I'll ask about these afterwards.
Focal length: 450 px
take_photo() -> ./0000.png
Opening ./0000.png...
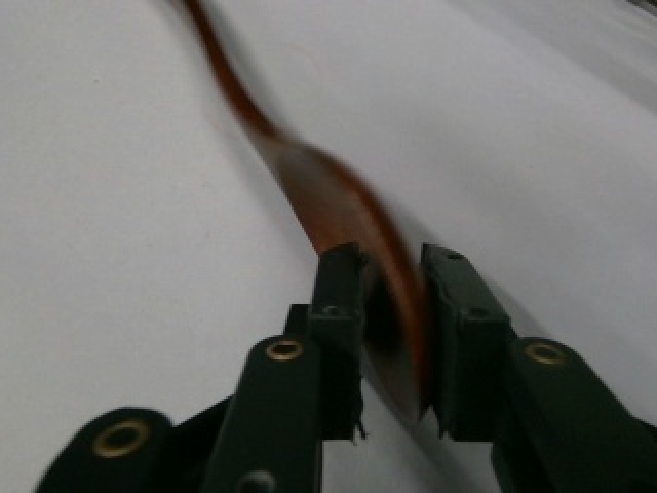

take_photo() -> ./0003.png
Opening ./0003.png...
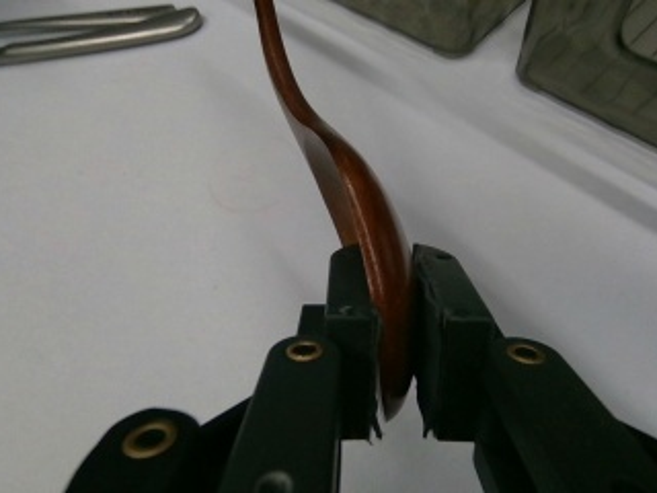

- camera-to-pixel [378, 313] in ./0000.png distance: 0.08 m
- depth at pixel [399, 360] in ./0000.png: 0.08 m
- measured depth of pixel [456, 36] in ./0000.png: 0.14 m
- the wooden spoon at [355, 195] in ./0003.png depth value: 0.09 m
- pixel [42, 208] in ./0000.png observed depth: 0.14 m
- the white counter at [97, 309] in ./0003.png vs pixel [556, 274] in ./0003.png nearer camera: pixel [556, 274] in ./0003.png
